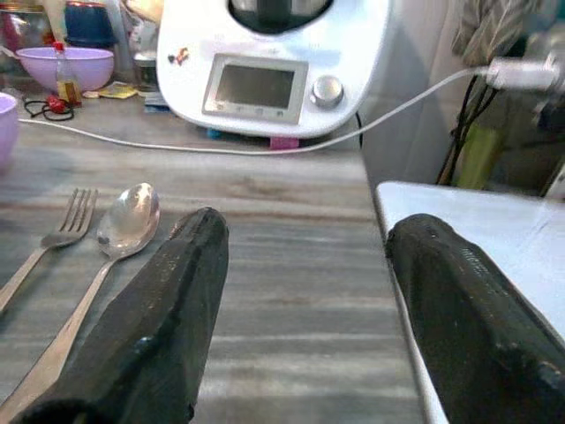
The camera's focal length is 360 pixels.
Question: So how far away from us is the spoon at column 124, row 222 in this picture, in cm? Round it. Leave out the unit.
Answer: 27

Question: Please report how much more distance separates the camera from pixel column 460, row 55 than from pixel column 413, row 386. Answer in cm. Round it. Leave out the unit.
Answer: 37

Question: For my depth test, please say which of pixel column 116, row 137 and pixel column 1, row 283 is the farther object.
Answer: pixel column 116, row 137

